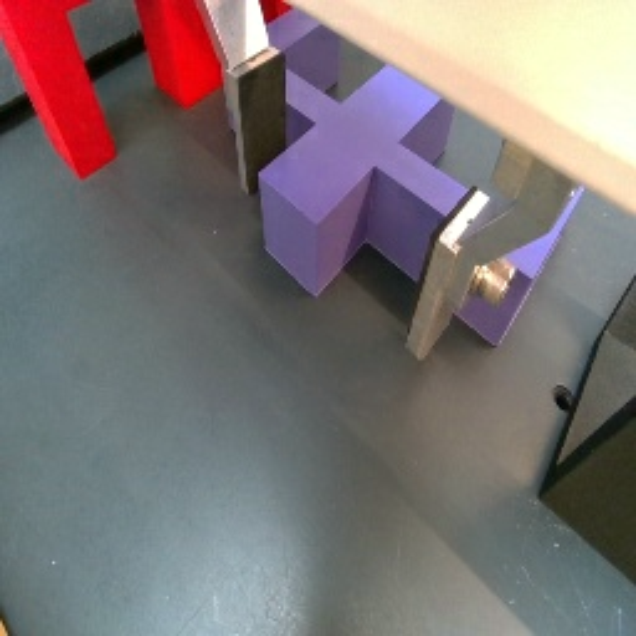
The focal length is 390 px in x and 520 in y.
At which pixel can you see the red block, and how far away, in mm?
(65, 90), 168 mm

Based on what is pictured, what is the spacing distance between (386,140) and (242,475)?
0.11 meters

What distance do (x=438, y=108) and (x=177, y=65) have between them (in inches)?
5.24

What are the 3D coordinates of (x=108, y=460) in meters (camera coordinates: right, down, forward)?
(-0.067, 0.035, 0.127)

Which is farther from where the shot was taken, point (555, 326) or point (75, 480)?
point (555, 326)

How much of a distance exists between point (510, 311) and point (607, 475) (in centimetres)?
4.9

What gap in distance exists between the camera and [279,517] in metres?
0.12

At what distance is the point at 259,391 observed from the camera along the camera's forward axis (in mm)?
139

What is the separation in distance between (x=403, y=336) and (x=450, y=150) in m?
0.10

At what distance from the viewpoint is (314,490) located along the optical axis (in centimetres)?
12.3

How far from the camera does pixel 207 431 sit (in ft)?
0.43

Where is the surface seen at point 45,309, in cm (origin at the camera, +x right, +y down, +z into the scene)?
(-10.6, -0.3, 15.5)

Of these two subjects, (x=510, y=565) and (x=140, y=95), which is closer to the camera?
(x=510, y=565)

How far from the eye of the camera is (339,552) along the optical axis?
0.378 ft

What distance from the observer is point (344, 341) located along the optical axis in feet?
0.49

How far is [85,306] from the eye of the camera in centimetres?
15.5

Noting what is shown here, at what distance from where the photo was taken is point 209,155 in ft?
0.65
